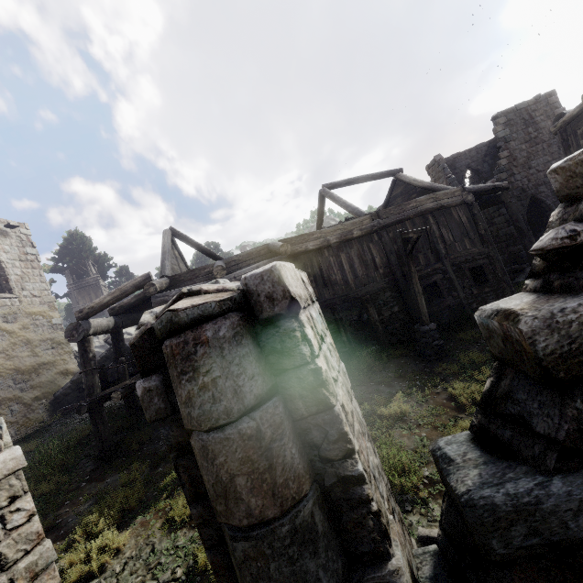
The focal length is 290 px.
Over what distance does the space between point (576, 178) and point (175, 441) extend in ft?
11.9

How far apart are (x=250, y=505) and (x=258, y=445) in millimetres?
337

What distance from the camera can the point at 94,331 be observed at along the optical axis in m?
9.38

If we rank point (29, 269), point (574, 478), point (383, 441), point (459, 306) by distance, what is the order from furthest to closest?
point (29, 269) > point (459, 306) > point (383, 441) > point (574, 478)

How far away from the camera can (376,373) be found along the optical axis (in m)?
10.5

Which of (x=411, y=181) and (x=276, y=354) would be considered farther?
(x=411, y=181)

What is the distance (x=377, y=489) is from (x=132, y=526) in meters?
6.29

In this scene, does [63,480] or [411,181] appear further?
[411,181]

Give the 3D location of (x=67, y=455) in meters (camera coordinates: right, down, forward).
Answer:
(-7.10, 5.19, 9.30)

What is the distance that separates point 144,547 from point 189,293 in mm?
6097

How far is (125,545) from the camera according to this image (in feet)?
18.1

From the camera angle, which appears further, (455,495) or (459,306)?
(459,306)

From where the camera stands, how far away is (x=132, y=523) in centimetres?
601

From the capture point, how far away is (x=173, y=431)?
213cm

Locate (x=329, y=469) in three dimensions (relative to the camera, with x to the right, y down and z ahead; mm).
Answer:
(250, 1174, 1931)

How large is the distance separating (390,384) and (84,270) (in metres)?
41.3

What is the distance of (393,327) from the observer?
12617 mm

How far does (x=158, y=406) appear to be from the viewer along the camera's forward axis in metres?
2.10

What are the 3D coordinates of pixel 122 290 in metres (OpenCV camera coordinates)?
(-5.36, -0.04, 9.29)

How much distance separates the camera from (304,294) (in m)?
2.34

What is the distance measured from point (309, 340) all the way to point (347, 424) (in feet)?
2.24

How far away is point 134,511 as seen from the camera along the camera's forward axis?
6378 mm

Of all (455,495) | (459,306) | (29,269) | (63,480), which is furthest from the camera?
(29,269)
